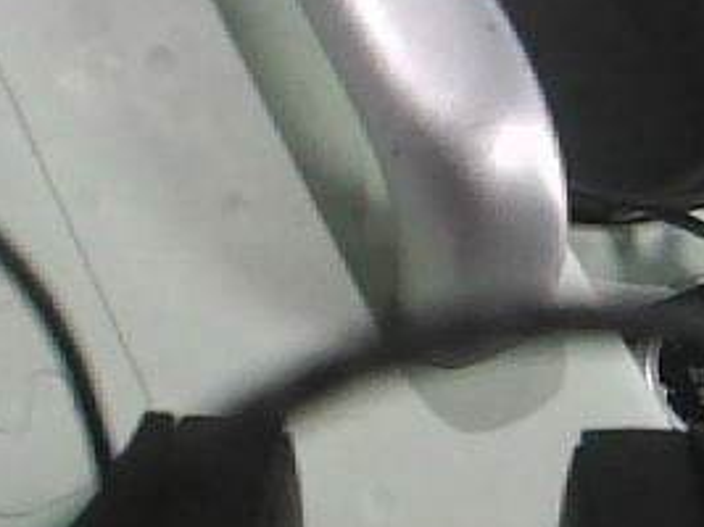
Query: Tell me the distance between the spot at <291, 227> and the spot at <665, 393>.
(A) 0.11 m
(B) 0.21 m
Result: (A)
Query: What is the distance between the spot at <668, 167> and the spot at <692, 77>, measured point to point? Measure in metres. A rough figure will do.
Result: 0.04 m.
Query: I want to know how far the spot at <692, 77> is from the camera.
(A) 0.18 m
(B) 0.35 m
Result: (B)
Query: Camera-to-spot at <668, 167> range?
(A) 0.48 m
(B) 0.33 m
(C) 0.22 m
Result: (B)
